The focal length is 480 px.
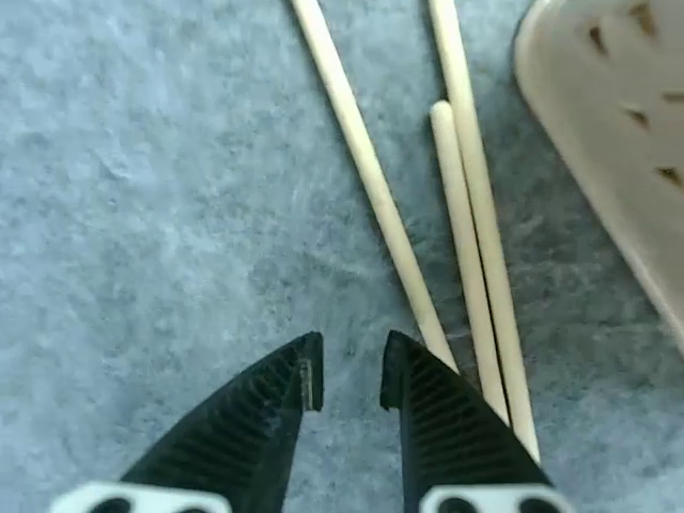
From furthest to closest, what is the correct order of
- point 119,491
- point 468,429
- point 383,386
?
1. point 383,386
2. point 468,429
3. point 119,491

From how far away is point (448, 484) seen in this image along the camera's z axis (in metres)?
0.08

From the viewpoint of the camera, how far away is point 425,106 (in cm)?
12.6

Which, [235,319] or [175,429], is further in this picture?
[235,319]

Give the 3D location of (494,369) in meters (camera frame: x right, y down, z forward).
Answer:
(0.039, 0.031, 0.134)

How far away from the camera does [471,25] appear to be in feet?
0.40

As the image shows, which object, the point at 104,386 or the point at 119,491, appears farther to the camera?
the point at 104,386

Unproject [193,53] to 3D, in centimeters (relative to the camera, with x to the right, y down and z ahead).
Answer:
(-4.0, -5.1, 12.1)

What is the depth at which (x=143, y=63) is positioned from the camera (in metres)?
0.12

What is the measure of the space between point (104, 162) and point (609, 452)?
0.17 metres

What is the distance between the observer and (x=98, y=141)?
12.4 centimetres

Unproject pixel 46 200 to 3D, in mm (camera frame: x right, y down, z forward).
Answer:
(-80, -15, 126)

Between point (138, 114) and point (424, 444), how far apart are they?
0.10 m

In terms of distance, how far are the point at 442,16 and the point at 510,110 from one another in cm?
2.9

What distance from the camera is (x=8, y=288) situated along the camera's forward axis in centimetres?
12.9

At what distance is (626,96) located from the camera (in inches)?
3.73

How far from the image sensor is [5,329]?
13.1cm

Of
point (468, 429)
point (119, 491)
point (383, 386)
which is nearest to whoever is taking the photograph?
point (119, 491)

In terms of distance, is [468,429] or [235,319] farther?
[235,319]

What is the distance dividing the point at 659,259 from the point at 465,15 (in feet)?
0.26

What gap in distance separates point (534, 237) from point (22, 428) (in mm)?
154

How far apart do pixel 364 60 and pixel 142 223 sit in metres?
0.07

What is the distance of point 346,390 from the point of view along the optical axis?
0.14m
